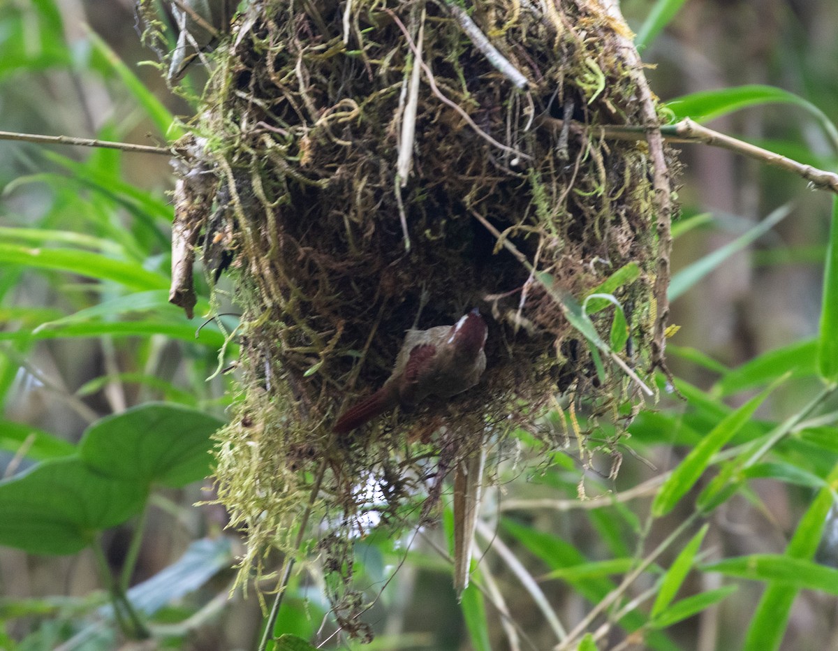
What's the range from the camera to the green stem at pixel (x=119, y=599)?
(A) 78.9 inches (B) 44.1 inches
(B) 44.1 inches

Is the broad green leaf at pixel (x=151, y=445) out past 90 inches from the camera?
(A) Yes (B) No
(B) No

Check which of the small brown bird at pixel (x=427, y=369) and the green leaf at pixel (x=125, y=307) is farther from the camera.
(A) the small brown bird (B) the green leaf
(B) the green leaf

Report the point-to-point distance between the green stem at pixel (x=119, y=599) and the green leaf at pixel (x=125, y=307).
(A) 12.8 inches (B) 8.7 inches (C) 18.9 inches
(A) 12.8 inches

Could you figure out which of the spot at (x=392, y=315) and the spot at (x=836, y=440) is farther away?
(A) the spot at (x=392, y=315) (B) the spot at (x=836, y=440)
(B) the spot at (x=836, y=440)

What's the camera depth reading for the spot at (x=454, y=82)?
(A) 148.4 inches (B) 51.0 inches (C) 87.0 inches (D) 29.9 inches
(D) 29.9 inches

